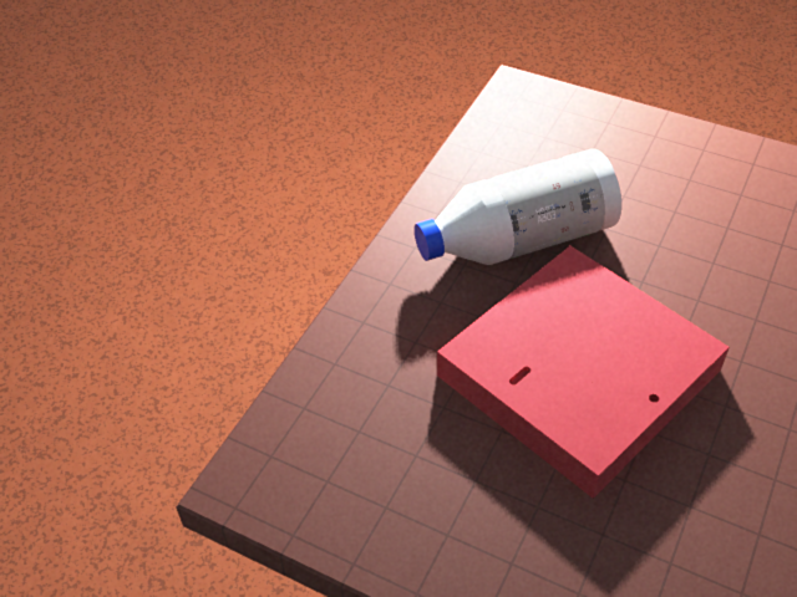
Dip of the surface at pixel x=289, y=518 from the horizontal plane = 0 deg
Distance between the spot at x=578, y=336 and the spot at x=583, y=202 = 12 centimeters
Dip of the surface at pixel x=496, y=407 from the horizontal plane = 89 deg
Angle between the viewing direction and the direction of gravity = 41 deg
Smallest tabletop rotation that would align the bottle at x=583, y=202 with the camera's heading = 70 deg
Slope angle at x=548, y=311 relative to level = 0 deg
